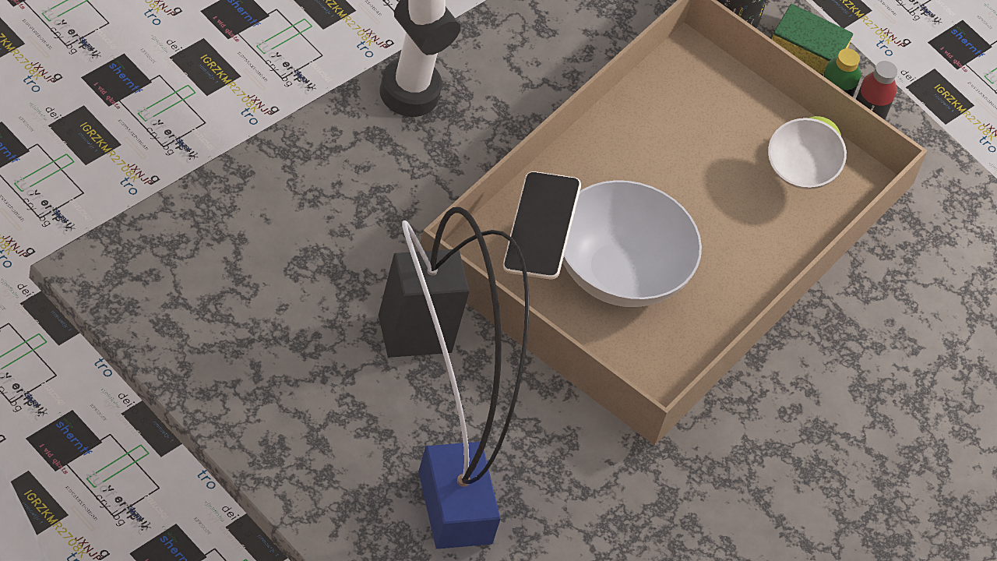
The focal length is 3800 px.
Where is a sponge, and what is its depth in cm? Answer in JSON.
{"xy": [811, 37], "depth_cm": 525.8}
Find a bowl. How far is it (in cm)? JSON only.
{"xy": [631, 244], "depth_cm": 502.9}
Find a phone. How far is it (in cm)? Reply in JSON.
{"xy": [542, 224], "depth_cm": 493.4}
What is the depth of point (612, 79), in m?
5.163
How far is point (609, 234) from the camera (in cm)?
502.9
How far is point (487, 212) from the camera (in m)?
5.025
